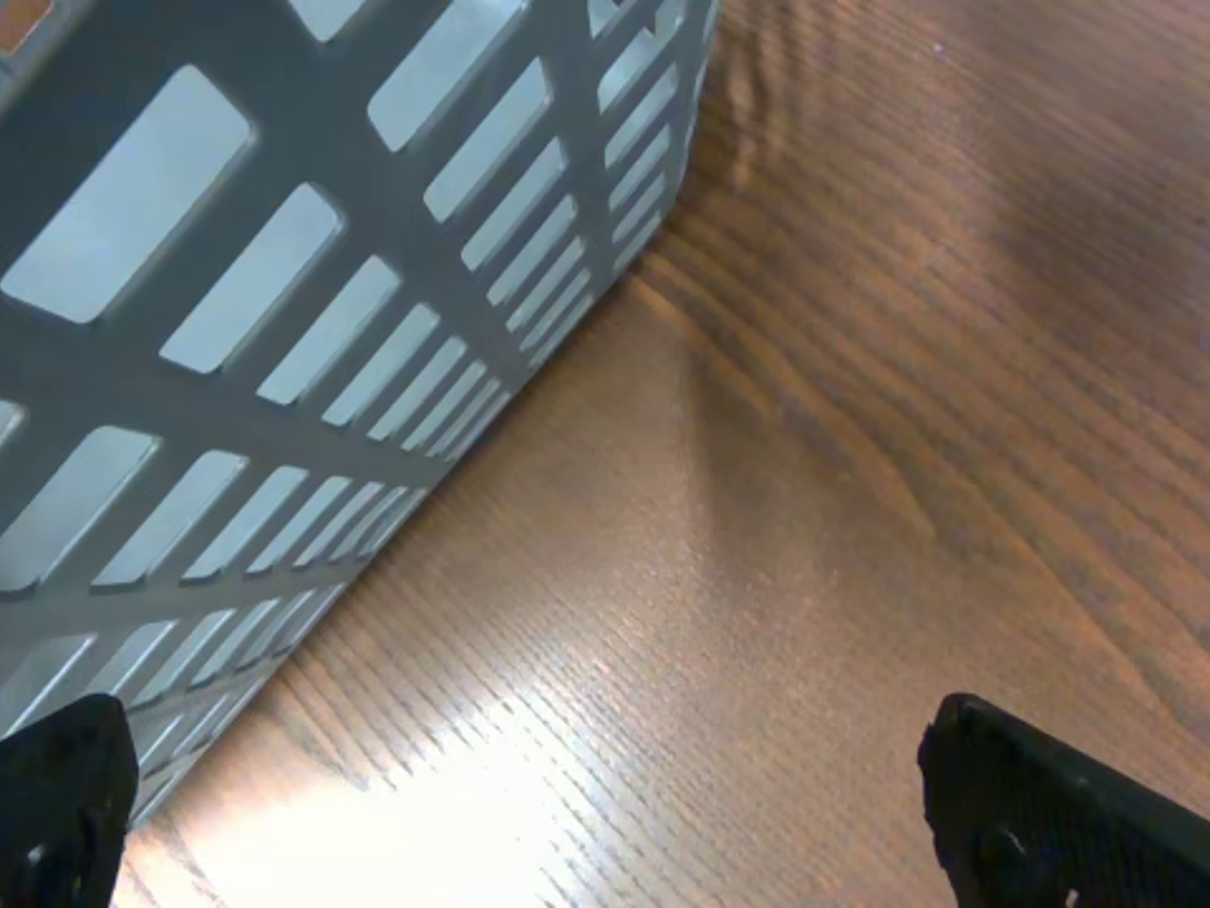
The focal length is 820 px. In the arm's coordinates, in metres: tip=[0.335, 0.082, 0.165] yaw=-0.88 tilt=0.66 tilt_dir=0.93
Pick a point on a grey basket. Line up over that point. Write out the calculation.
Grey basket: pixel (225, 185)
Where the gripper would land: (611, 659)
Error right in the picture ≈ -0.024 m
Error up in the picture ≈ 0.056 m
Picture right, in the arm's axes = (cos(yaw), sin(yaw)) = (cos(-0.88), sin(-0.88)) = (0.637, -0.771)
Picture up, in the arm's axes = (-sin(yaw), cos(yaw)) = (0.771, 0.637)
Move = error right · picture right + error up · picture up = -0.024 · (0.637, -0.771) + 0.056 · (0.771, 0.637) = (0.028, 0.054) m
New position = tip + move = (0.335, 0.082) + (0.028, 0.054) = (0.363, 0.136) m
Length of the move = √(0.028² + 0.054²) = 0.061 m
Lined up before the move (within 0.02 m)? 0.061 ≥ 0.02, so no
